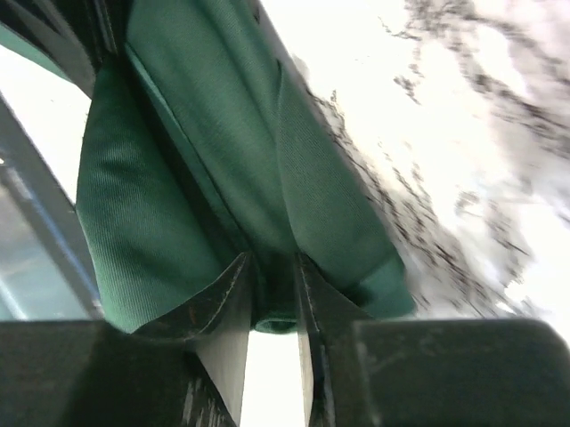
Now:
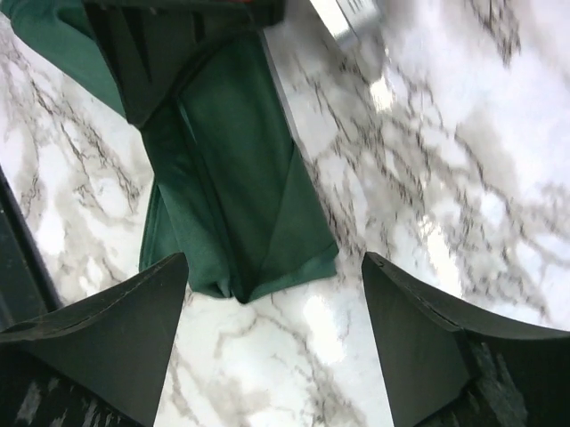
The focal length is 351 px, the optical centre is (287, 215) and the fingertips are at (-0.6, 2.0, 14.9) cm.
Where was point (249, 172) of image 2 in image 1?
[234, 137]
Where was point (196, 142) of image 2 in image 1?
[170, 111]
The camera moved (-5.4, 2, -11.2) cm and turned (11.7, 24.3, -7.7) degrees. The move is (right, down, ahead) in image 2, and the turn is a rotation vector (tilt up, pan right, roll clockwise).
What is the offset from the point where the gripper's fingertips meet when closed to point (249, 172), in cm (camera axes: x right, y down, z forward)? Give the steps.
In image 1: (234, 137)
Lens distortion: small
Corrected for the turn = (234, 137) rotated by (-11.7, -24.3, 7.7) degrees = (73, 186)
Disparity in x = 73 - 249 = -176 px
Pixels from centre = 73 - 287 = -214 px
Depth = (focal length * move right - pixels from centre * move ahead) / disparity = (351 * (-5.4) - (-214) * (-11.2)) / (-176) = (-1895.4 - 2396.8) / (-176) = -4292.2 / (-176) = 24.4 cm
Right of the camera = (x - centre x) * depth / focal length = (249 - 287) * 24.4 / 351 = -2.6 cm
Down from the camera = (y - centre y) * depth / focal length = (172 - 215) * 24.4 / 351 = -3.0 cm
From the fingertips = (right, down, depth) - fingertips = (-2.6, -3.0, 24.4) - (-0.6, 2.0, 14.9) = (-2.0, -5.0, 9.5) cm
Between the fingers? no
